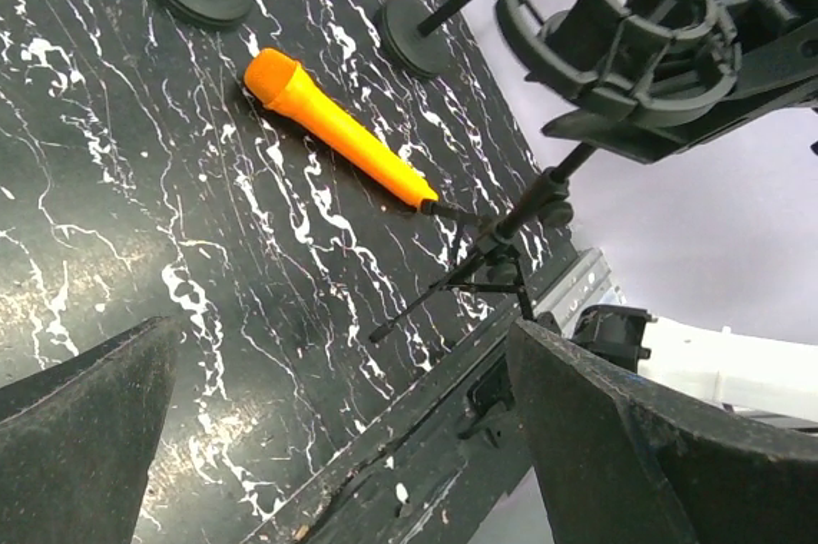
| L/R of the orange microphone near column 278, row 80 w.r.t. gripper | left |
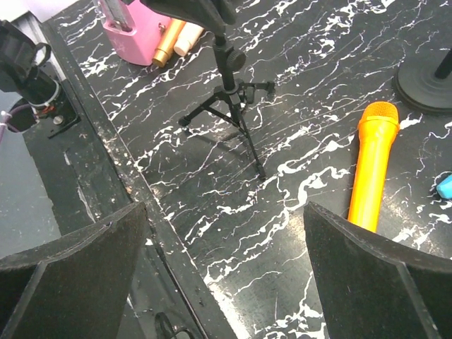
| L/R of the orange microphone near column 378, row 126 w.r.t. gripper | right |
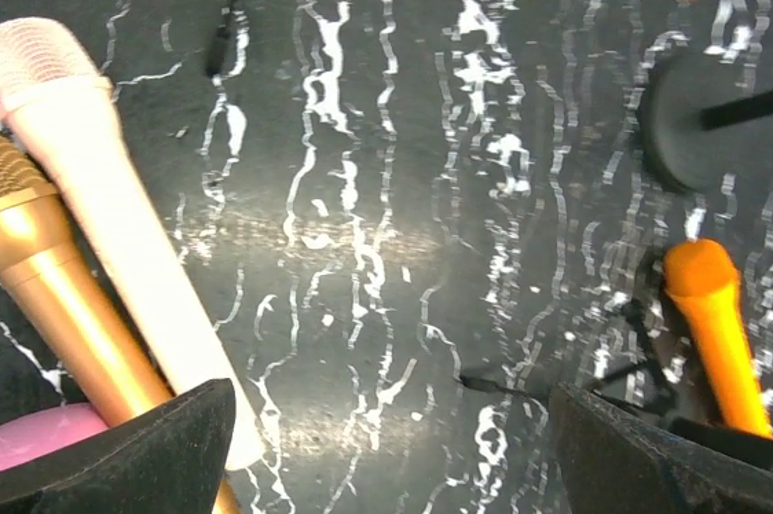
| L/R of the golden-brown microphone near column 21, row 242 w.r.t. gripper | left |
